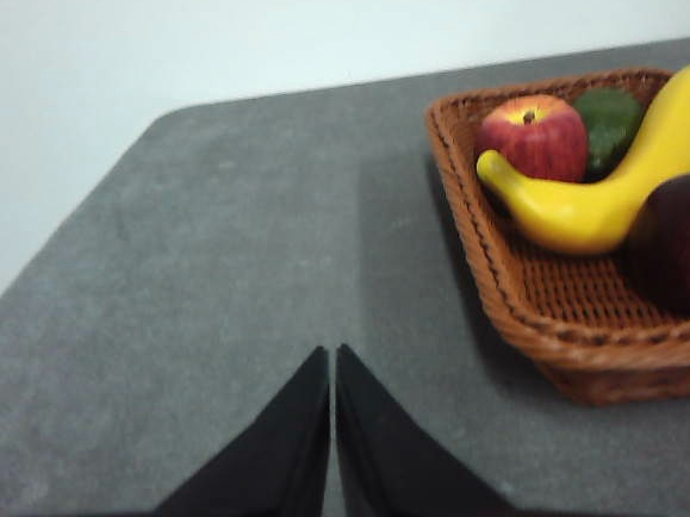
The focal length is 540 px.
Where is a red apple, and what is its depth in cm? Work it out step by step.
Pixel: (536, 130)
Edges: (481, 127), (588, 142)
Apparent size = sqrt((588 - 481)**2 + (142 - 127)**2) = 108 px
Actual size ~ 6.5 cm
Depth = focal length * actual size / apparent size = 540 * 6.5 / 108 = 32.5 cm
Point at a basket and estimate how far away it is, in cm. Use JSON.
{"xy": [601, 341], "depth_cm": 19.8}
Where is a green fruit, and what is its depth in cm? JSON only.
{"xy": [611, 112], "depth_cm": 36.2}
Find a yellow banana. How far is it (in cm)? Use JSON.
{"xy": [566, 218], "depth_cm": 28.9}
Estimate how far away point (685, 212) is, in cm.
24.9
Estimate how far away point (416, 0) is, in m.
0.648
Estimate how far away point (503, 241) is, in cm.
32.8
